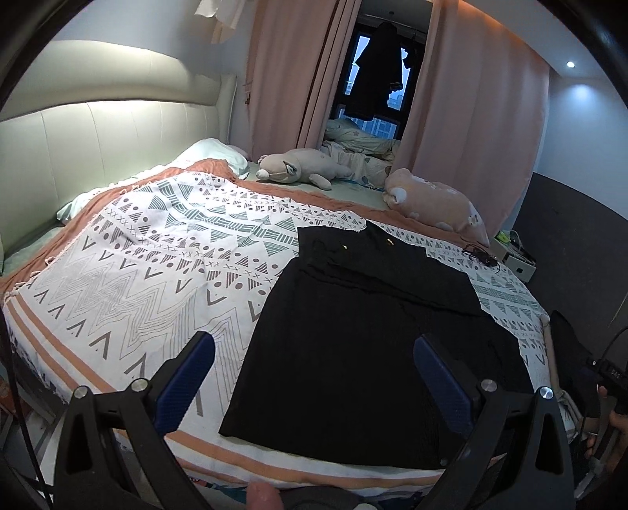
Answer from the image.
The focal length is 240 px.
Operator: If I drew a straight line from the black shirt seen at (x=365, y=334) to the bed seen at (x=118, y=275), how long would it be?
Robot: 506mm
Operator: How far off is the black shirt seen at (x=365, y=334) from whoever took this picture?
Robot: 405mm
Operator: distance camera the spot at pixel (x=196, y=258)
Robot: 496mm
